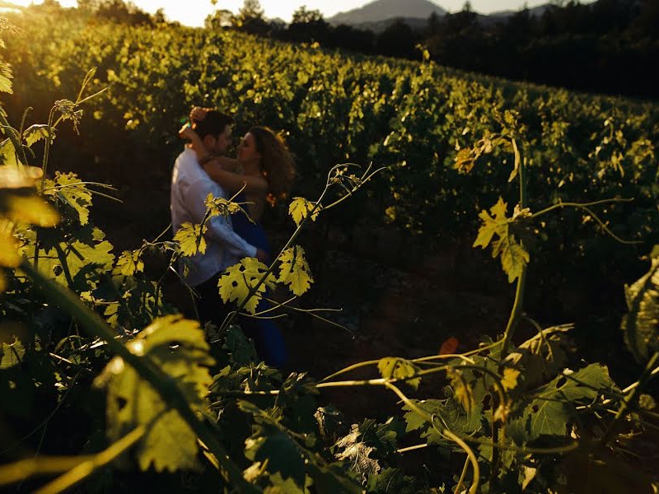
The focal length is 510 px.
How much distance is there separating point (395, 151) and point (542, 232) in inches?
85.8

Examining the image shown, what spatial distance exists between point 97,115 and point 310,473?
8355mm

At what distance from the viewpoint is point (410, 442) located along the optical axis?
4.20 meters

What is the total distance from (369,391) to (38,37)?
1648 centimetres

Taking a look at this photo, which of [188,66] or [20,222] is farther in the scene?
[188,66]

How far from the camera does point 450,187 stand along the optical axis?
6.67 meters

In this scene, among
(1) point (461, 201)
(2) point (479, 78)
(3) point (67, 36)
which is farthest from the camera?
(2) point (479, 78)

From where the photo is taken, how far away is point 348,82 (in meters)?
13.6

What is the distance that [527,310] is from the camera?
22.9 feet

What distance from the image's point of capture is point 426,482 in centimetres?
104

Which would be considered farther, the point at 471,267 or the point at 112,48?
the point at 112,48

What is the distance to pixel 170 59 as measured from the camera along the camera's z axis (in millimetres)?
10213

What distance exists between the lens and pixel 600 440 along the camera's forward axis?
0.79m

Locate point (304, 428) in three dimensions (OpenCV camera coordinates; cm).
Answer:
(-5, 39, 108)

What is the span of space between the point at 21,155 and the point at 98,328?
0.89 metres

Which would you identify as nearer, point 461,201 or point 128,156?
point 461,201

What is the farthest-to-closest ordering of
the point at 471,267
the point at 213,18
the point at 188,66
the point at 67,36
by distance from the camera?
the point at 67,36
the point at 213,18
the point at 188,66
the point at 471,267

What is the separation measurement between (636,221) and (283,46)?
1240 inches

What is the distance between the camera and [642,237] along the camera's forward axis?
5.23 m

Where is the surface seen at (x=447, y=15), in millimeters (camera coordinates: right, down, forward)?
(17376, -34094, 74364)

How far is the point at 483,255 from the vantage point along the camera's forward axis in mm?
7370

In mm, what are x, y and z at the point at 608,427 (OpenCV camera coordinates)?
(458, 297, 833)

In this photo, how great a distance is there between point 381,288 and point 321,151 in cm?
208
